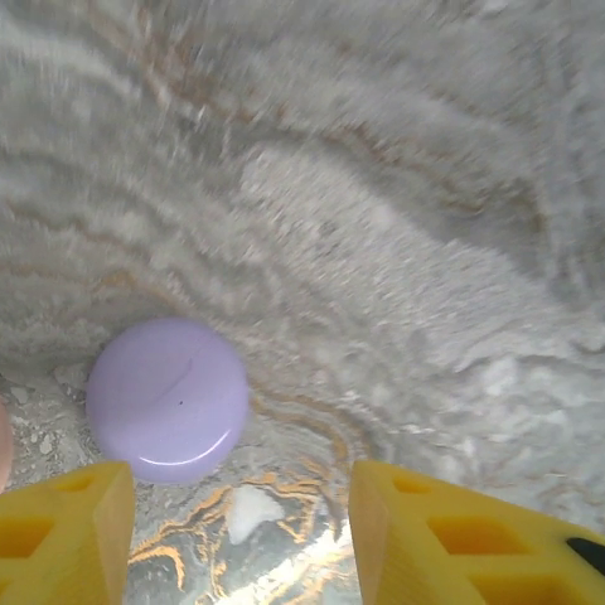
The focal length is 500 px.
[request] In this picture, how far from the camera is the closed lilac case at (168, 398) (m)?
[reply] About 0.143 m.
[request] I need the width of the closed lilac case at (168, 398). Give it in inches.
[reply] About 1.9 in.
